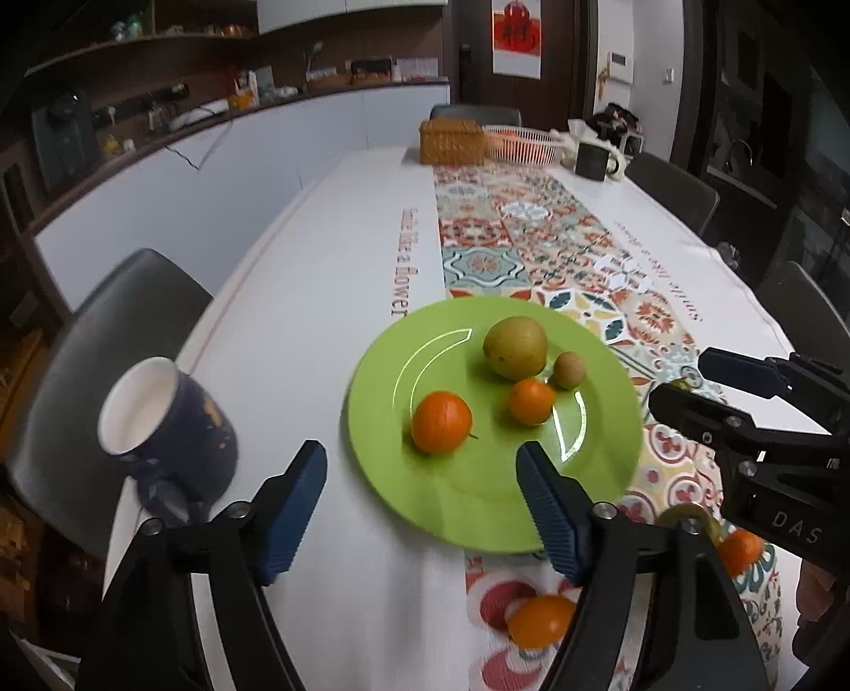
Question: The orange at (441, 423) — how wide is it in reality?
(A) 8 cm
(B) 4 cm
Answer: (B) 4 cm

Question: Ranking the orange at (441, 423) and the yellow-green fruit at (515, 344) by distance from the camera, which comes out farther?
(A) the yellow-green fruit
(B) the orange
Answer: (A) the yellow-green fruit

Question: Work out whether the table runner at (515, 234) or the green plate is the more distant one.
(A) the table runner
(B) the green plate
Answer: (A) the table runner

